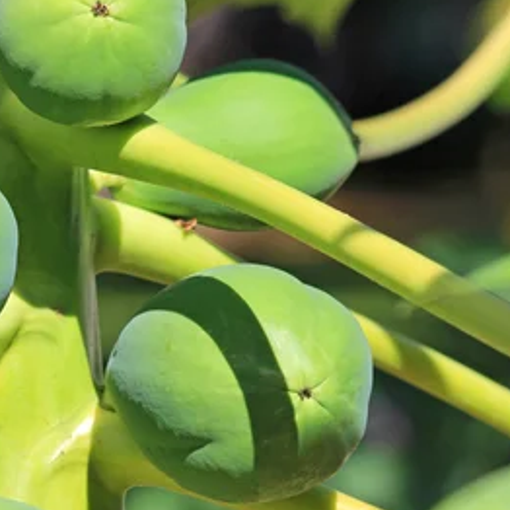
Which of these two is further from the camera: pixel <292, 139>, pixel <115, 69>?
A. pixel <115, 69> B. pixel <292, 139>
B
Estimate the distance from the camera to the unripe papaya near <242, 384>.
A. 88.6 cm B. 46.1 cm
A
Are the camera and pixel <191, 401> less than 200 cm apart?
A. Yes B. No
A
